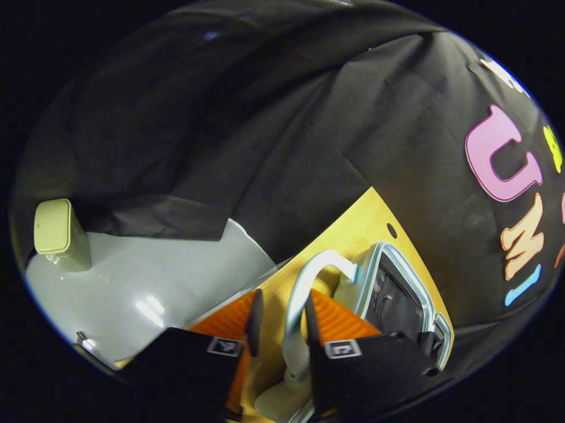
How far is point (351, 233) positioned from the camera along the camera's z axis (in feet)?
1.09

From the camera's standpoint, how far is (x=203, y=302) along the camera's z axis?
671 mm

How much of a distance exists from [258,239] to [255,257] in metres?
0.11

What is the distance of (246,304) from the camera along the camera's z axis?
4.11 inches

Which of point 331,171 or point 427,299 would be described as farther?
point 331,171

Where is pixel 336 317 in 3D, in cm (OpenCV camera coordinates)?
(3.1, 7.0, 9.0)

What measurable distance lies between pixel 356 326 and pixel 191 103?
49.1 cm

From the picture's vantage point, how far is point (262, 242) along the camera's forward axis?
1.01m

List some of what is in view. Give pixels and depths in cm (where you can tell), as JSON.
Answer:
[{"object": "cream bin", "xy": [60, 235]}, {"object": "grey floor", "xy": [148, 288], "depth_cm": 55.6}]

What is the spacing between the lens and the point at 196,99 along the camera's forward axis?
320 mm

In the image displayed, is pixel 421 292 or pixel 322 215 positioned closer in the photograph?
pixel 421 292

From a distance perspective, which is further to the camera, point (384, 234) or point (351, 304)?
point (384, 234)

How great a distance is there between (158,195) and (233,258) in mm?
518

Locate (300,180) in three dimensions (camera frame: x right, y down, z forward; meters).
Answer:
(0.069, -0.137, 0.721)

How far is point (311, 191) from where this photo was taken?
72.4 centimetres

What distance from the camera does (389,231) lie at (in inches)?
18.64

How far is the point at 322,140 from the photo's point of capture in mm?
598

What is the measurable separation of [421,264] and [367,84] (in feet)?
2.39
